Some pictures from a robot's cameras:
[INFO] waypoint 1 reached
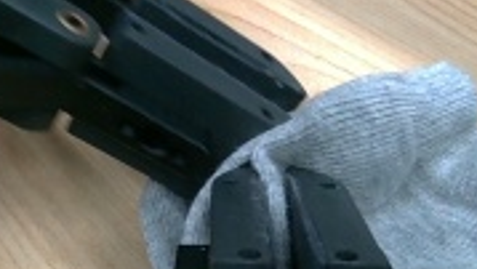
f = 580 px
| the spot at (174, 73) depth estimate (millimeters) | 90 |
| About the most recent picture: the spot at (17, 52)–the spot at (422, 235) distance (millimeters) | 73 |
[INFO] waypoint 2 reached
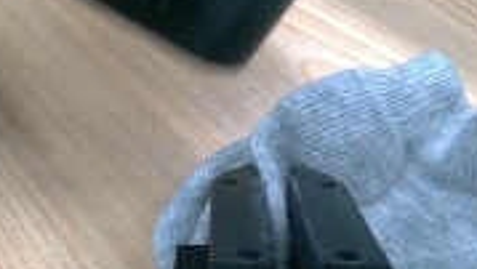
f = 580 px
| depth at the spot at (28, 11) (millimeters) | 178 |
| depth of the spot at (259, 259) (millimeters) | 71 |
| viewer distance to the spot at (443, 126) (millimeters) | 99 |
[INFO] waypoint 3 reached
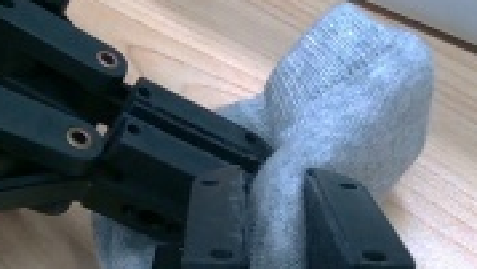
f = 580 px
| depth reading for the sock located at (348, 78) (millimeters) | 103 |
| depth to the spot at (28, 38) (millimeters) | 125 |
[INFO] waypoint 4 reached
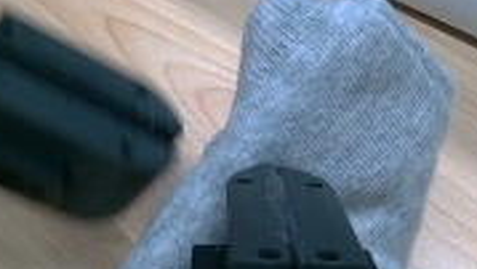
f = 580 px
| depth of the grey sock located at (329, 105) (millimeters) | 91 |
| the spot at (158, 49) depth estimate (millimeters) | 181 |
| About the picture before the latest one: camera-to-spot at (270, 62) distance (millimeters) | 199 |
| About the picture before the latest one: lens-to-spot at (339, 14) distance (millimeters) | 106 |
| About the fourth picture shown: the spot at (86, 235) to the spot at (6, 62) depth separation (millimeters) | 27 |
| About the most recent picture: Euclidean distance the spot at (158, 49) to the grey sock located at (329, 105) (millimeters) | 100 |
